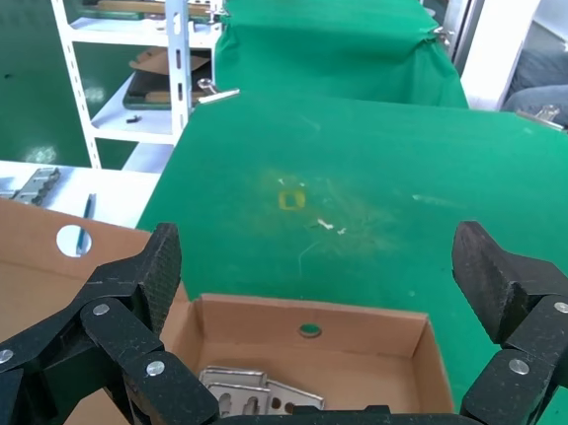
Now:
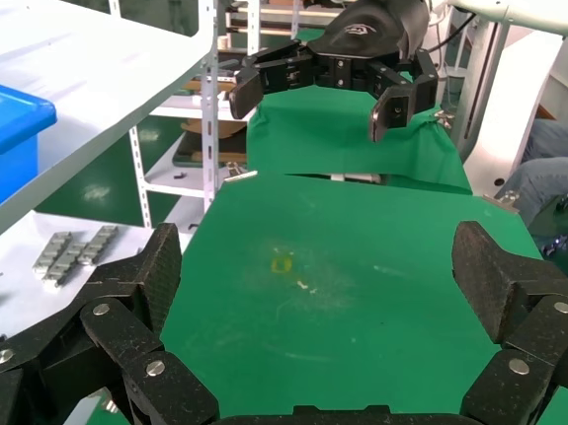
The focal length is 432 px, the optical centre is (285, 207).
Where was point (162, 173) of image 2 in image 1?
[112, 117]
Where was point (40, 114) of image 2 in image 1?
out of view
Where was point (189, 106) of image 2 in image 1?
[140, 31]
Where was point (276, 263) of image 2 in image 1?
[284, 198]
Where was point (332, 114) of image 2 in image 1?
[315, 33]
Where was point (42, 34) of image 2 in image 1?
out of view
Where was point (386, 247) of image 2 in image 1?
[421, 172]
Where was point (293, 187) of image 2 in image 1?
[289, 107]
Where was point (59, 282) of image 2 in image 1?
out of view
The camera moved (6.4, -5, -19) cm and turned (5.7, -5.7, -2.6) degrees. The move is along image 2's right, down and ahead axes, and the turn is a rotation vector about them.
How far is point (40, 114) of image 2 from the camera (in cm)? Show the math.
Same point in image 1: out of view, so can't triangulate
Estimated depth: about 32.3 cm
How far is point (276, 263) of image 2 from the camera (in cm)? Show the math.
Same point in image 1: (284, 198)
Lens distortion: small
With the camera's turn undone = (284, 198) rotated by (-5.7, 5.7, 2.6) degrees = (327, 242)
Parallax in x = 327 - 276 = 51 px
Pixels from centre = 327 - 285 = 42 px
Depth = (focal length * move right - pixels from centre * move ahead) / parallax = (432 * 6.4 - 42 * (-19)) / 51 = (2764.8 - (-798)) / 51 = 3562.8 / 51 = 69.9 cm
